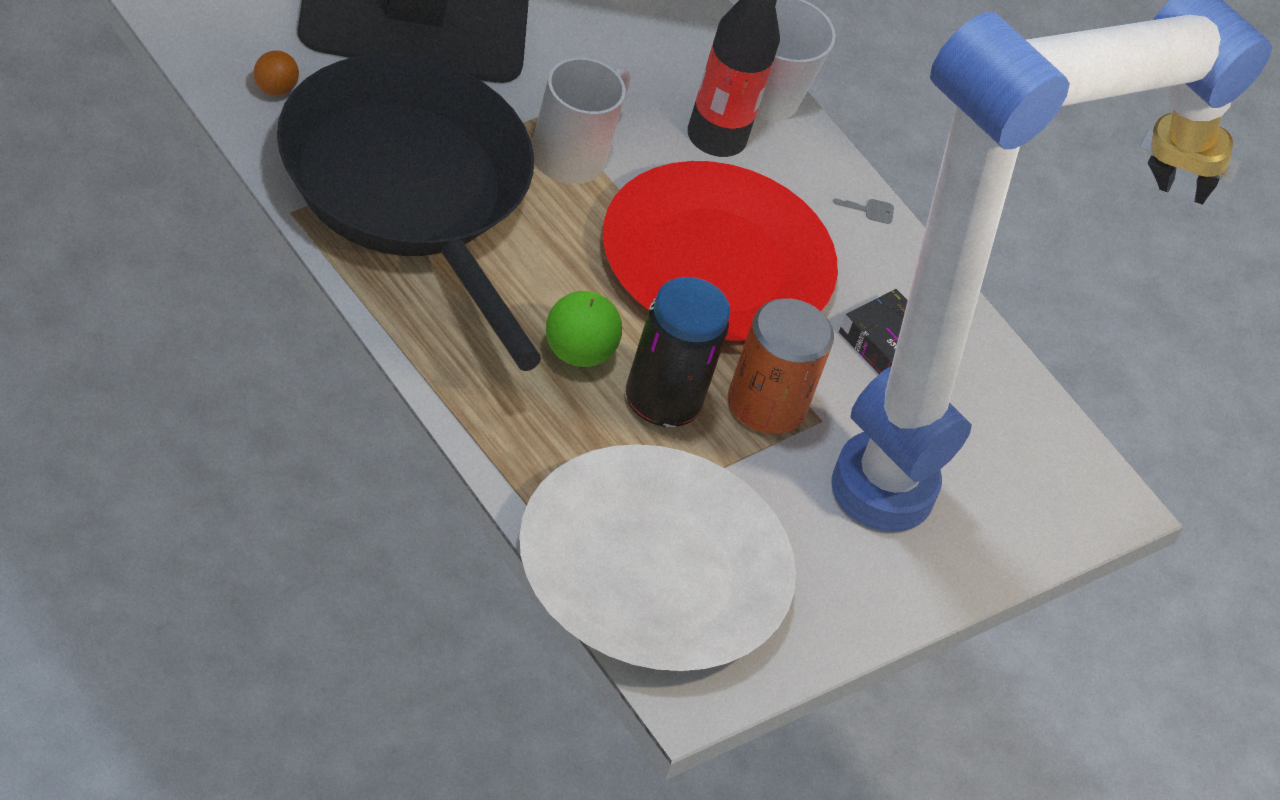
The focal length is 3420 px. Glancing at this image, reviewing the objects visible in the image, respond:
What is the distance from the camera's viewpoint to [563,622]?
2.868 metres

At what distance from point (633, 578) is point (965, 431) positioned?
12.55 inches

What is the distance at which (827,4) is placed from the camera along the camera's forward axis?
462.4cm

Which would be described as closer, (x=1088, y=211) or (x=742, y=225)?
(x=742, y=225)

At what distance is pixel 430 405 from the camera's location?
3025 millimetres

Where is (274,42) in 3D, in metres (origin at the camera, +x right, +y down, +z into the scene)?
(-0.350, -0.343, 3.275)

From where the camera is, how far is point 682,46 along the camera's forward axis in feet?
11.110

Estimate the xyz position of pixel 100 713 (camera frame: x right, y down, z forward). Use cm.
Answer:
(-57.8, 33.6, 366.4)

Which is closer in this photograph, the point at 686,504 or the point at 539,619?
the point at 686,504

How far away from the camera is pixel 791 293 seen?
3186mm

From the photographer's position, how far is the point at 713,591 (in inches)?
116.03

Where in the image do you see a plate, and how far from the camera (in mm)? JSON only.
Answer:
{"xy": [657, 557], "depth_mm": 2959}

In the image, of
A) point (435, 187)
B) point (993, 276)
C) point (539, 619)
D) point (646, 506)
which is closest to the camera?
point (646, 506)

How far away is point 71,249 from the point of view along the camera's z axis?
4.074m

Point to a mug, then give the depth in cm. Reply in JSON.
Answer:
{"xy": [578, 119], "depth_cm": 316.6}

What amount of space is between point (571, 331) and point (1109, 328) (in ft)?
4.772

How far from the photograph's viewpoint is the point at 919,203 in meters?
4.414

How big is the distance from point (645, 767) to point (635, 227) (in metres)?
0.800

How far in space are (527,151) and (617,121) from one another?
91 mm
